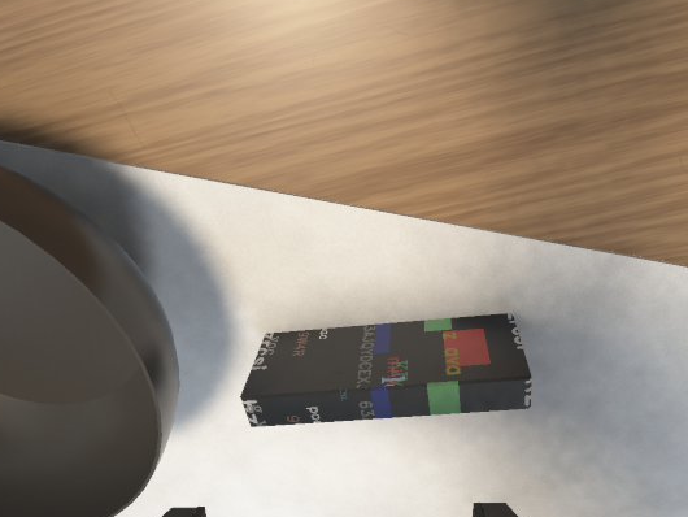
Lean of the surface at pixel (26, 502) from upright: 10 deg
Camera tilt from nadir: 29 deg
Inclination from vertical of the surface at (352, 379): 0 deg
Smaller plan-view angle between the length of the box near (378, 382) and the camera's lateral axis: 10 deg
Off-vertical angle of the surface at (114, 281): 5 deg
